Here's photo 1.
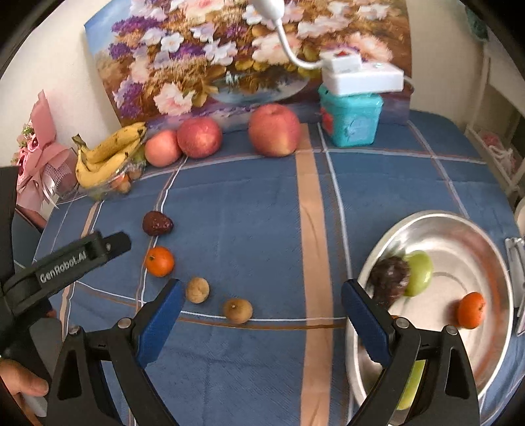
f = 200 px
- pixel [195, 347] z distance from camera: 16 cm
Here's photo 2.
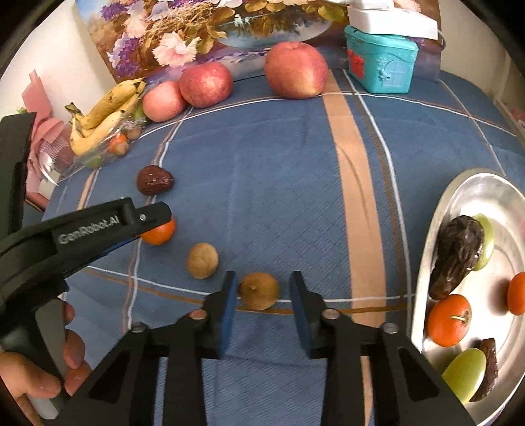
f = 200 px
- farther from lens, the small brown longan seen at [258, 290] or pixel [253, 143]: pixel [253, 143]
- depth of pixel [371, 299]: 11 cm
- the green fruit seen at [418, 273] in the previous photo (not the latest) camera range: 13 cm
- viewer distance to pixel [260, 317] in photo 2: 13 cm
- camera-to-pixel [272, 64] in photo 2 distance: 17 cm
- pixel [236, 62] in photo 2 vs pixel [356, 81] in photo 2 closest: pixel [356, 81] in photo 2
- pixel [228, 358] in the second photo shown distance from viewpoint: 12 cm
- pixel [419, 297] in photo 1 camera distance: 14 cm
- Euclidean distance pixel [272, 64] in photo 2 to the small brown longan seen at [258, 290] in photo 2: 22 cm
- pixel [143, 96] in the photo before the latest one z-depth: 27 cm
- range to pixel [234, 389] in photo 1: 14 cm
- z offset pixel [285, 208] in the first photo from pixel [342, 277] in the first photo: 5 cm
